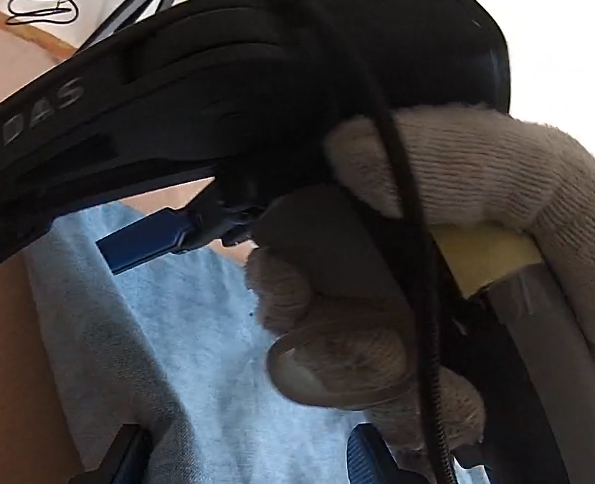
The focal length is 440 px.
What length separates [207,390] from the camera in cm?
23.7

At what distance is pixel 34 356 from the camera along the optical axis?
19.4 cm

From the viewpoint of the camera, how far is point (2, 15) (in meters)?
0.36

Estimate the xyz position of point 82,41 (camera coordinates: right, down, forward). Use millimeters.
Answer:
(-238, -244, 434)

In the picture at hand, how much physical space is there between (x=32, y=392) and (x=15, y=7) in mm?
427

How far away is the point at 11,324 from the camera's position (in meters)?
0.20

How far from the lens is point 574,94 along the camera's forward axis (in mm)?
724

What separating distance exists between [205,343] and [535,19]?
0.71 m

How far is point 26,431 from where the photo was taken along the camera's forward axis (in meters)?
0.16

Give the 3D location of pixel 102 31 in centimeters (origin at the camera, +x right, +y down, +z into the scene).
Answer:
(-20.5, -24.5, 42.1)

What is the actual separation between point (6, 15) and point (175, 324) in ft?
1.35

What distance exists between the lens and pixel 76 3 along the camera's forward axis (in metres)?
0.40

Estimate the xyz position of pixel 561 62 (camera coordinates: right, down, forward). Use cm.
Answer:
(48.5, -34.9, 65.9)

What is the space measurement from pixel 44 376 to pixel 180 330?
86mm

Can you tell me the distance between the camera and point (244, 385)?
26.5 cm

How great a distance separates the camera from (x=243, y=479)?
0.21m

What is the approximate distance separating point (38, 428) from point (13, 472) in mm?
28
